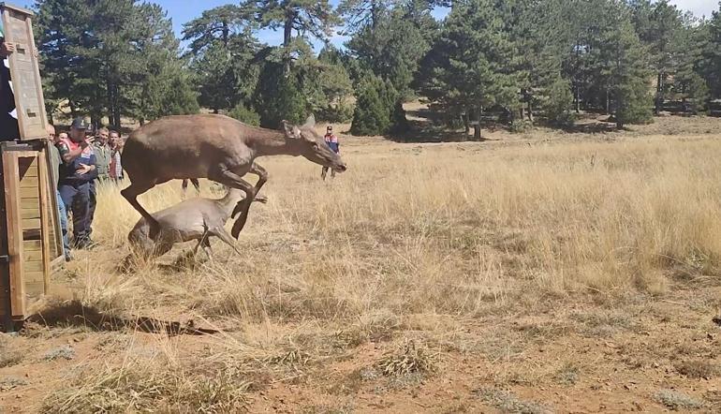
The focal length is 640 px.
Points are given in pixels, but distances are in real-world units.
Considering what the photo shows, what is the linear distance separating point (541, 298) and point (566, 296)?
0.78 ft

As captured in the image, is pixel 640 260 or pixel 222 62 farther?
pixel 222 62

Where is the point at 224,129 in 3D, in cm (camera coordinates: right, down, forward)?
(-134, -76, 634)

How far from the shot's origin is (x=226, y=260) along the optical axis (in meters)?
8.54

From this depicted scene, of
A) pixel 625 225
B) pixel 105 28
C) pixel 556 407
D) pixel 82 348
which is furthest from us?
pixel 105 28

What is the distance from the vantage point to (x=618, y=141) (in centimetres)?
3459

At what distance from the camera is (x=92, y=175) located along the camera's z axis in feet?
31.3

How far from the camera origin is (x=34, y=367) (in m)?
5.12

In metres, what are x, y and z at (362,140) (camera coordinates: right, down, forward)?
(0.17, -4.87, 46.72)

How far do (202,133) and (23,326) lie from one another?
8.08 feet

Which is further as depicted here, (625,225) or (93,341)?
(625,225)

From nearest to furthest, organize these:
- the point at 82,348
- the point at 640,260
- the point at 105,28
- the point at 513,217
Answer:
the point at 82,348 → the point at 640,260 → the point at 513,217 → the point at 105,28

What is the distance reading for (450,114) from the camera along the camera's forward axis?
163 ft

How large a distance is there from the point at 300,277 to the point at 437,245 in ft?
8.24

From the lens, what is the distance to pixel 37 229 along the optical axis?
6.37 meters

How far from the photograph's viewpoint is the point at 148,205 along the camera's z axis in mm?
11828

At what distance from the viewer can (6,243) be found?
228 inches

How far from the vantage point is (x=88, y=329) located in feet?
19.7

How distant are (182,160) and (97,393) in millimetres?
2545

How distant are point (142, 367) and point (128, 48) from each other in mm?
45447

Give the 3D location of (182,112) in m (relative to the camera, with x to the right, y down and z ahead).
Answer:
(-11.39, -6.01, 41.03)

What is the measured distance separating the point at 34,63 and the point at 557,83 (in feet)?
169

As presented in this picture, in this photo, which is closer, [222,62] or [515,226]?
[515,226]
